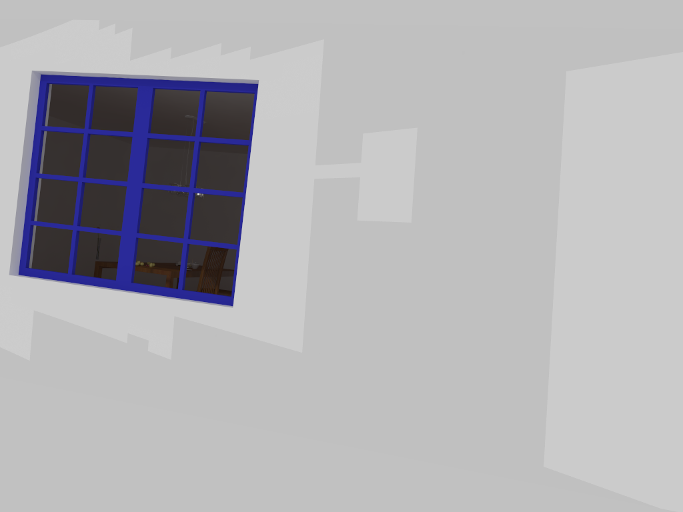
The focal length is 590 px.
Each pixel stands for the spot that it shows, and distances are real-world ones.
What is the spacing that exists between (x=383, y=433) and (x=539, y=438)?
2.82 feet

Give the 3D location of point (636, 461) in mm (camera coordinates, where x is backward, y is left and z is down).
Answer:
(-3109, -1551, 1082)

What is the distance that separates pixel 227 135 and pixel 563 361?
5800 mm

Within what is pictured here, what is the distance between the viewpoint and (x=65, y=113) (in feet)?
25.0

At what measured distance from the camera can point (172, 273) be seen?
19.9 feet

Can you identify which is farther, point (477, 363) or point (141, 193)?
point (141, 193)

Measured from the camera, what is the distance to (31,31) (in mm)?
4114

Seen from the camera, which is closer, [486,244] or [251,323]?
[486,244]

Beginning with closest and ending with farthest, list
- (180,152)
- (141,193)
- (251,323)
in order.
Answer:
(251,323) → (141,193) → (180,152)

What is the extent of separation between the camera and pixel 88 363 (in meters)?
3.94

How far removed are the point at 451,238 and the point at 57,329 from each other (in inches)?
106

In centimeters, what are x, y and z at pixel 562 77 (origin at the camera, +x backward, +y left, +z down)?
(-324, -121, -98)

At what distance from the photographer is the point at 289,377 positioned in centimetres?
359

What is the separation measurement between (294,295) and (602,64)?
85.0 inches

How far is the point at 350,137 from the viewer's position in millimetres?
3532

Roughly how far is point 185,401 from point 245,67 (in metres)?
2.15

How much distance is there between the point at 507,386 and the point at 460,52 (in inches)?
75.1

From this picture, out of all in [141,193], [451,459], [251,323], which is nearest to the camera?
[451,459]

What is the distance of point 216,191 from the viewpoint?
3832mm

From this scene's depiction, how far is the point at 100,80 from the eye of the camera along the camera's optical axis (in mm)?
4067

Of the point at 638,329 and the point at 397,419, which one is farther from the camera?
the point at 397,419

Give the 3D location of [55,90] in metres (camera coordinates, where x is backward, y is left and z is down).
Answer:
(-6.30, 3.05, -1.77)

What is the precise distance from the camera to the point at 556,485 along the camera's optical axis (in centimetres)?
320
